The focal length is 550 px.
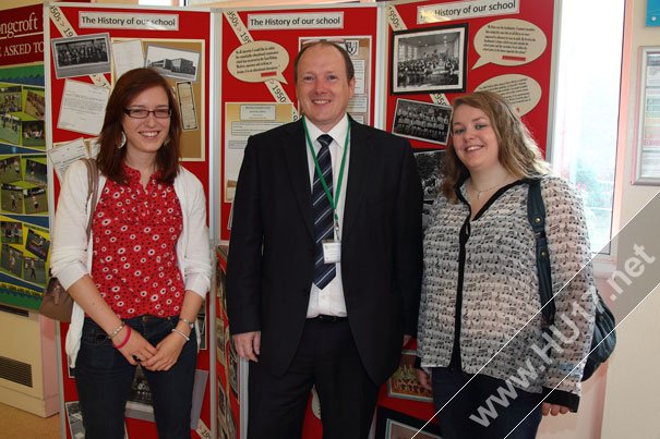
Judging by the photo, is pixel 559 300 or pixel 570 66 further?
pixel 570 66

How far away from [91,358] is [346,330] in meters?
0.79

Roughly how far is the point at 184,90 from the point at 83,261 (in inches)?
42.4

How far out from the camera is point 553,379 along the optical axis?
4.88ft

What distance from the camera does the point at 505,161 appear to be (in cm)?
161

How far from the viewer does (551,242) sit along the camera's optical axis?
4.76ft

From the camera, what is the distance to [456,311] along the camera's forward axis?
1.61 metres

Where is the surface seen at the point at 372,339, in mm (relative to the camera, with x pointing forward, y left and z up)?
(1751, -137, -385)

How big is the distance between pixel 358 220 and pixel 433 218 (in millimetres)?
249

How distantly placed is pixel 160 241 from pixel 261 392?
0.60 m

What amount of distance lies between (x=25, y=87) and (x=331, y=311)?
2412 millimetres

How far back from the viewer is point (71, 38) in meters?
2.44

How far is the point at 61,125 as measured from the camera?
8.07 ft

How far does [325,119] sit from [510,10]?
862 mm

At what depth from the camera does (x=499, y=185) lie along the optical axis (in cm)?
164

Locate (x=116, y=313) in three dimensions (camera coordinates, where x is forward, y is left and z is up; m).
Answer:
(1.70, 0.67, -0.29)

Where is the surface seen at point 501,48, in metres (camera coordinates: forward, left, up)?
(2.07, -0.65, 0.65)

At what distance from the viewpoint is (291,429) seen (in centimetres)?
186

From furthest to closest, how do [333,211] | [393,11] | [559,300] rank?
[393,11], [333,211], [559,300]

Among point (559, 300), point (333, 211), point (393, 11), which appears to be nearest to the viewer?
point (559, 300)

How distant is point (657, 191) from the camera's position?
7.22ft

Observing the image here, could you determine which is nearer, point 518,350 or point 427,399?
point 518,350

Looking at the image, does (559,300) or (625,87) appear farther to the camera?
(625,87)
